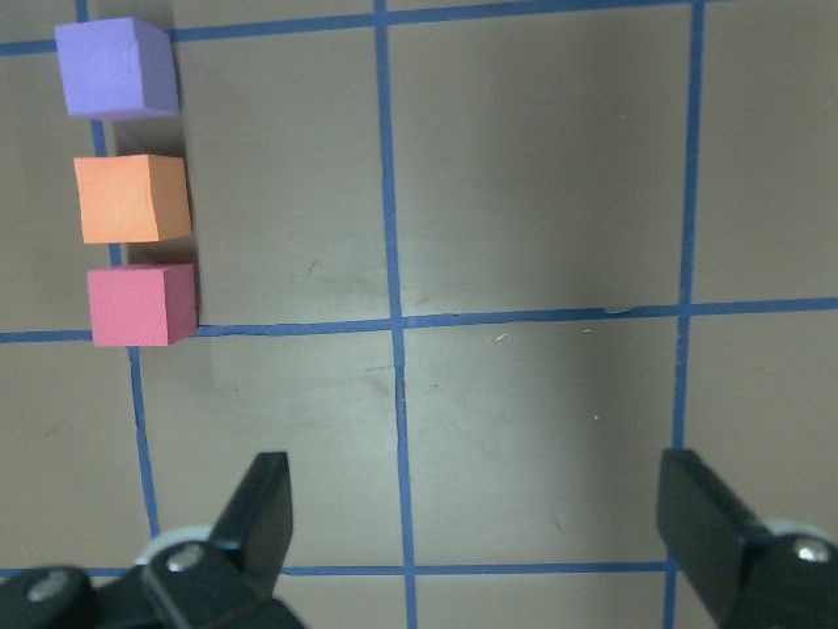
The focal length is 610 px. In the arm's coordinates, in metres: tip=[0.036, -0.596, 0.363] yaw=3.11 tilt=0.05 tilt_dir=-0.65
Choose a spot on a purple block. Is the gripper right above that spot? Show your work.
Purple block: pixel (118, 64)
Going straight down, the gripper lands at: (471, 282)
Offset right in the picture ≈ -0.248 m
Offset up in the picture ≈ 0.166 m
Picture right, in the arm's axes = (cos(yaw), sin(yaw)) = (cos(3.11), sin(3.11)) = (-1.000, 0.032)
Picture up, in the arm's axes = (-sin(yaw), cos(yaw)) = (-0.032, -1.000)
Move = offset right × picture right + offset up × picture up = -0.248 × (-1.000, 0.032) + 0.166 × (-0.032, -1.000) = (0.243, -0.174) m
Target = tip + move = (0.036, -0.596) + (0.243, -0.174) = (0.279, -0.770) m
Length of the move = √(0.243² + (-0.174)²) = 0.299 m
Lined up (within 0.02 m)? 0.299 ≥ 0.02, so no
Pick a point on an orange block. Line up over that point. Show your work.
Orange block: pixel (132, 197)
Going straight down, the gripper lands at: (471, 282)
Offset right in the picture ≈ -0.250 m
Offset up in the picture ≈ 0.073 m
Picture right, in the arm's axes = (cos(yaw), sin(yaw)) = (cos(3.11), sin(3.11)) = (-1.000, 0.032)
Picture up, in the arm's axes = (-sin(yaw), cos(yaw)) = (-0.032, -1.000)
Move = offset right × picture right + offset up × picture up = -0.250 × (-1.000, 0.032) + 0.073 × (-0.032, -1.000) = (0.248, -0.081) m
Target = tip + move = (0.036, -0.596) + (0.248, -0.081) = (0.284, -0.677) m
Length of the move = √(0.248² + (-0.081)²) = 0.261 m
Lined up before the move (within 0.02 m)? 0.261 ≥ 0.02, so no
